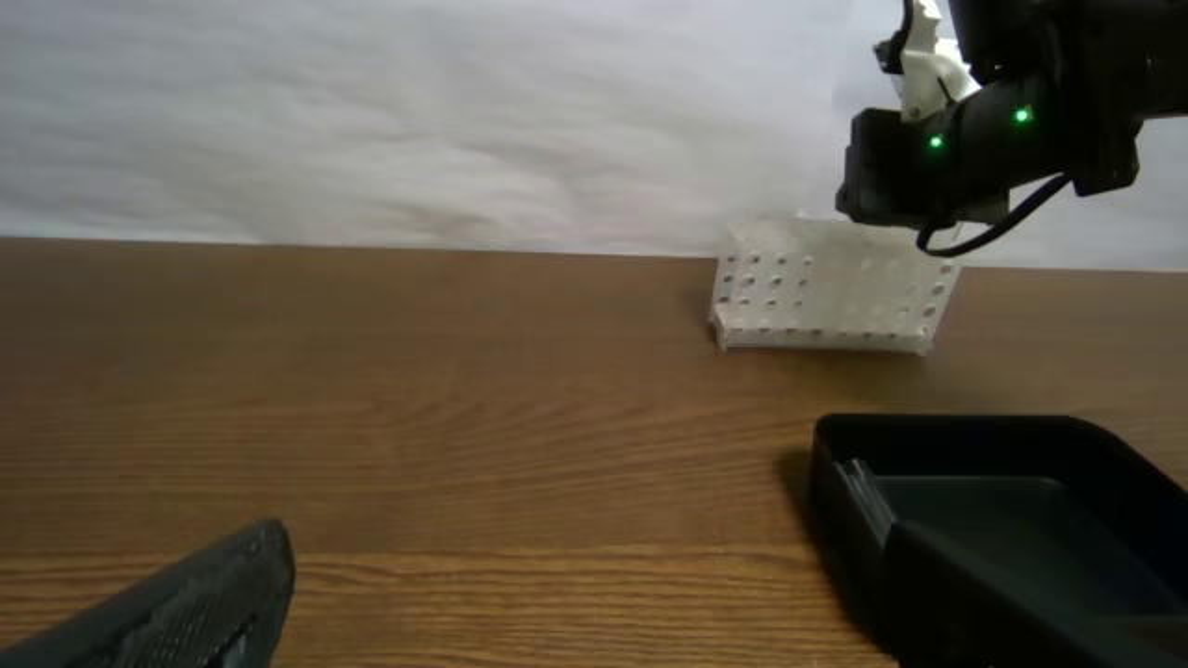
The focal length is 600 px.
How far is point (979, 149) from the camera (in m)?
0.311
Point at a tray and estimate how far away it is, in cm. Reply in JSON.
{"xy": [845, 492], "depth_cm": 30.5}
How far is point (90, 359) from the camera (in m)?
0.425
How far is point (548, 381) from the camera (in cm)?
43.5
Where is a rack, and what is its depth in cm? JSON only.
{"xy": [826, 295], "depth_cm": 47.3}
